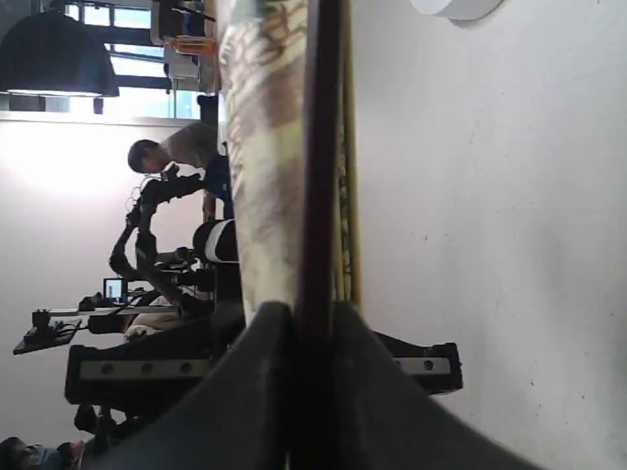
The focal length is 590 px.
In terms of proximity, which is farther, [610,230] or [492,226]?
[492,226]

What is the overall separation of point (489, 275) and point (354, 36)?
1.257 feet

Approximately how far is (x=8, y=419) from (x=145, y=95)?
2.344m

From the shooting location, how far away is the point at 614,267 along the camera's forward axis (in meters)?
0.276

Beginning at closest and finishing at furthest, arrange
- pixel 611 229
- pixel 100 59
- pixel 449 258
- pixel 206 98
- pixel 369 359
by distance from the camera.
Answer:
pixel 369 359, pixel 611 229, pixel 449 258, pixel 206 98, pixel 100 59

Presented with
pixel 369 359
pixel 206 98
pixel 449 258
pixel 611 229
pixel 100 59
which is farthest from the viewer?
pixel 100 59

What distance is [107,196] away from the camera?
4.057 m

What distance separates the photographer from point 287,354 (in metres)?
0.101

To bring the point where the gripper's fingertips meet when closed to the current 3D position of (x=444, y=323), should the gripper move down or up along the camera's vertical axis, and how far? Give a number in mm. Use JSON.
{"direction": "down", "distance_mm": 43}

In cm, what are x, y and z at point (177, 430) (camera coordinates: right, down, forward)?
(-1.6, 2.3, 7.1)

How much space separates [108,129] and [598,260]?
4146 millimetres

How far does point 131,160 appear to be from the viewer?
3494mm

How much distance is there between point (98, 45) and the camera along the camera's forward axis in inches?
146.86

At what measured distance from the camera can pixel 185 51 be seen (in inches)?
124.83

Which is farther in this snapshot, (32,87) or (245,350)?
(32,87)

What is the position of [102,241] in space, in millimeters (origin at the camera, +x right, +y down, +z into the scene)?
(-1436, 41, 4056)

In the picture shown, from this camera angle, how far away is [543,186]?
325mm

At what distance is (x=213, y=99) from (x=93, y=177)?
126.9 cm

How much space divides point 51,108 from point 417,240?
420.7 cm

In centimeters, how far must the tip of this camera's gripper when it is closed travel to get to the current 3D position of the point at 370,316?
50.7

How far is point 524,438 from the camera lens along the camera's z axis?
35.3 cm

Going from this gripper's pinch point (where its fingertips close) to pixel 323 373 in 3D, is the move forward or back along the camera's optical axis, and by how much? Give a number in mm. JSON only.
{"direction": "back", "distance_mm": 21}

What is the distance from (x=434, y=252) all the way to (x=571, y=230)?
0.164 metres

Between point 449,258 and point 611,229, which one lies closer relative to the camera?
point 611,229

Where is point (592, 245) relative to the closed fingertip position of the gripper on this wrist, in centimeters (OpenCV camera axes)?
(13.5, -1.8, 16.7)

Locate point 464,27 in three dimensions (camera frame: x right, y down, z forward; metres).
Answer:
(0.105, -0.145, 0.410)

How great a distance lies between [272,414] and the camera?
3.24 inches
